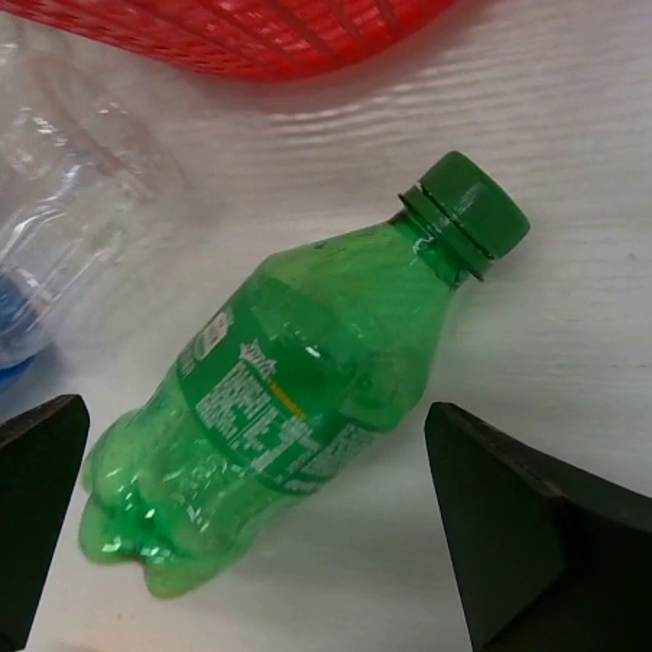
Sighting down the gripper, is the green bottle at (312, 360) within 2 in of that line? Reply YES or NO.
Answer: YES
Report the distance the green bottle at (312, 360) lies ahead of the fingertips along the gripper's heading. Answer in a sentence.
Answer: In the gripper's forward direction, the gap from the tips to the green bottle at (312, 360) measures 0.3 in.
